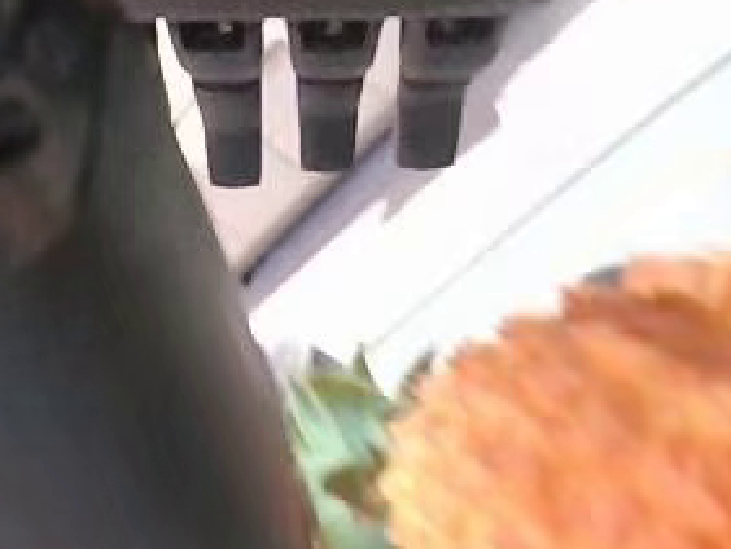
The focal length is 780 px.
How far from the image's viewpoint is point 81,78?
5.1cm

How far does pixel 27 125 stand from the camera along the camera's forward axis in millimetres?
47

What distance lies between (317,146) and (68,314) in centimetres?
10.7

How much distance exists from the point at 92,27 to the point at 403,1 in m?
0.028

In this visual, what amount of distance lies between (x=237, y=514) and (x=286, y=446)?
13 mm

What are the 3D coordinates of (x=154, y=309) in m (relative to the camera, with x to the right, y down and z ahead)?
(-0.016, 0.003, 0.059)

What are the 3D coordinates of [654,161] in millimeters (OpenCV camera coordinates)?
(110, -45, 318)

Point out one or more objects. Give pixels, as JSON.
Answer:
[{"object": "pineapple", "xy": [701, 482]}]

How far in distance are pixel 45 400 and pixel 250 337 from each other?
25mm

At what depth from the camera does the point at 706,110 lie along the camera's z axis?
30.8 cm

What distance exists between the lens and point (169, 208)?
0.061 m

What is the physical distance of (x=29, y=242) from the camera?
49 mm

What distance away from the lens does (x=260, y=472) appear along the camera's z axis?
7.7 cm

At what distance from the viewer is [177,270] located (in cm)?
6.1

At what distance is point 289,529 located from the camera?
3.32 inches
